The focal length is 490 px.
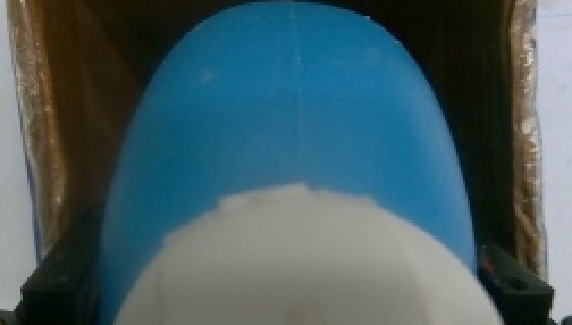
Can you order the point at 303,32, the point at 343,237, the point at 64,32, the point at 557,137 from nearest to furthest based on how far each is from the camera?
1. the point at 343,237
2. the point at 303,32
3. the point at 64,32
4. the point at 557,137

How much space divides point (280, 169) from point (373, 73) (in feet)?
0.080

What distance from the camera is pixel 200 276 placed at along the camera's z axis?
2.31 inches

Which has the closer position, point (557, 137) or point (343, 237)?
point (343, 237)

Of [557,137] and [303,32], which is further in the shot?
[557,137]

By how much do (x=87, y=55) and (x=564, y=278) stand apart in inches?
9.99

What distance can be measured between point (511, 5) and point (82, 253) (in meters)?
0.091

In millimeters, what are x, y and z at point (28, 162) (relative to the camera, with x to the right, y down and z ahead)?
(-53, 0, 95)

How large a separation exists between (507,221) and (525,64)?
34mm

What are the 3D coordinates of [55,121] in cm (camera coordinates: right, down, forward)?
(-4.9, -0.9, 10.0)

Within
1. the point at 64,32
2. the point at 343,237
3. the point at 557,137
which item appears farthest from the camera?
the point at 557,137

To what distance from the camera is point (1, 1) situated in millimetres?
262

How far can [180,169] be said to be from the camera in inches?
2.82

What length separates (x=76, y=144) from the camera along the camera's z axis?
110 millimetres

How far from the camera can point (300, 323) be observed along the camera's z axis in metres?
0.055

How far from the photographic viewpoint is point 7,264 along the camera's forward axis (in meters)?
0.256

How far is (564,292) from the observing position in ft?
0.878

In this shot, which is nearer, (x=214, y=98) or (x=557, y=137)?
(x=214, y=98)

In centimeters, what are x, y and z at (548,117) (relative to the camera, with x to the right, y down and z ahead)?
(13.0, -2.2, 27.1)

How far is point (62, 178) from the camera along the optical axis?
0.314 feet

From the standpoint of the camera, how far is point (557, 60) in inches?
10.72

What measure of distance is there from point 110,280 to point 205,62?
0.038m
